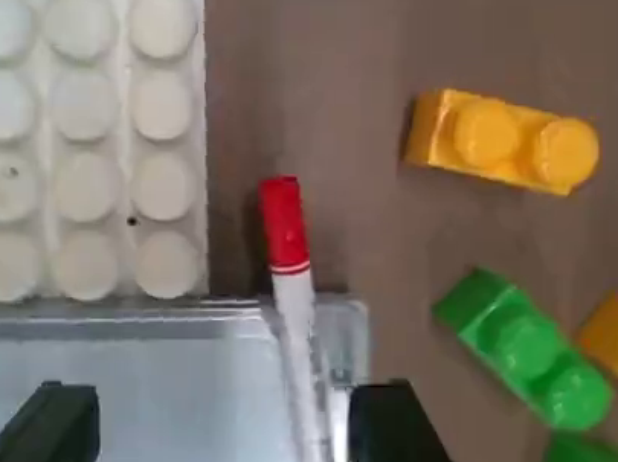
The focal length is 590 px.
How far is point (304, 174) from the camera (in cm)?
27.0
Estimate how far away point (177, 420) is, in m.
0.253
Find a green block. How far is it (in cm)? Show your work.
Pixel: (521, 342)
Endpoints: (502, 378), (554, 324)
Span in the image = sqrt((554 - 502)^2 + (378 - 324)^2) = 75 px
Physical span ≈ 3.0 cm
Depth = focal length * physical span / span in the image = 590 * 3.0 / 75 = 23.6 cm
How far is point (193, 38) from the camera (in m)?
0.228
